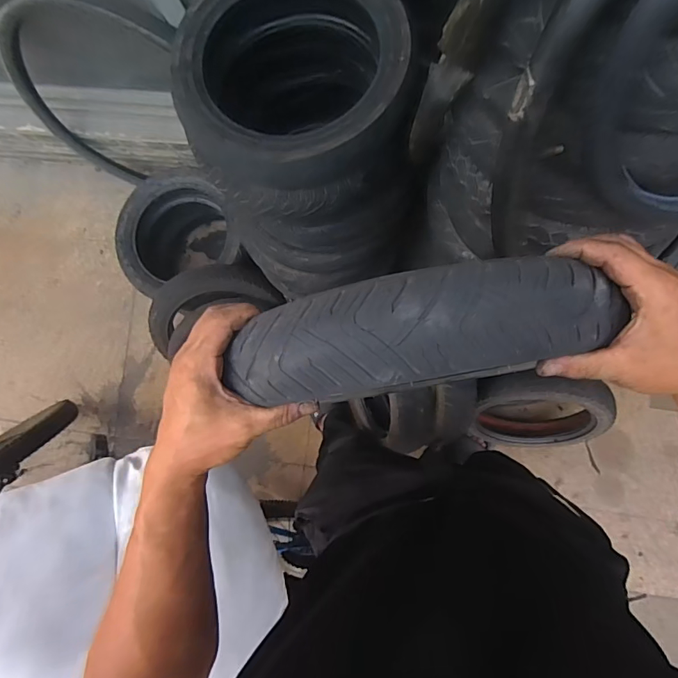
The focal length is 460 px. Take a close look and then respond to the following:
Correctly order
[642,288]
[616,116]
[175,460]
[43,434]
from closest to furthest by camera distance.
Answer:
[642,288]
[175,460]
[616,116]
[43,434]

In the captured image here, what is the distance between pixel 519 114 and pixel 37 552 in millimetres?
758

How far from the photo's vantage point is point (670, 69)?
1.192 ft

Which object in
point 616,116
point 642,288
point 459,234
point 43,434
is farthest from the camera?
point 43,434

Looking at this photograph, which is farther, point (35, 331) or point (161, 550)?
point (35, 331)

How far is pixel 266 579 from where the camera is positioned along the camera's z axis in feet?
2.368

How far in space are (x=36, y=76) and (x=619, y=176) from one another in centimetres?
129.4

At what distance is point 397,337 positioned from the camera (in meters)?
0.275

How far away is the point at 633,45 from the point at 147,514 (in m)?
0.481

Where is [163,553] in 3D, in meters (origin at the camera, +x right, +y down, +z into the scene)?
(-0.123, 0.152, 0.324)

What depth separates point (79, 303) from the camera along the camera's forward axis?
143.5 centimetres

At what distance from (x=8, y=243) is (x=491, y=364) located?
5.516 ft

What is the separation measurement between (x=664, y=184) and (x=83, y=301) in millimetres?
1452

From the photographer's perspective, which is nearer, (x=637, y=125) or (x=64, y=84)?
(x=637, y=125)

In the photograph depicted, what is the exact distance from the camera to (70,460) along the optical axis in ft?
4.560

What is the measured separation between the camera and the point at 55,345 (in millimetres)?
1438

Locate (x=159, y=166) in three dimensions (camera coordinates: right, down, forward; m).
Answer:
(-0.530, -0.508, 1.437)

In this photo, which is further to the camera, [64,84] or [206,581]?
[64,84]

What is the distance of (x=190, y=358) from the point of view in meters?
0.329

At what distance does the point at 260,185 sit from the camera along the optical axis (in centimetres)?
68.4

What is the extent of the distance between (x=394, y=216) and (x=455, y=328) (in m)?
0.618

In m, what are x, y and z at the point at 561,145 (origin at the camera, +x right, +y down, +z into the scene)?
(0.221, -0.190, 0.463)

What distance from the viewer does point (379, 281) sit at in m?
0.295
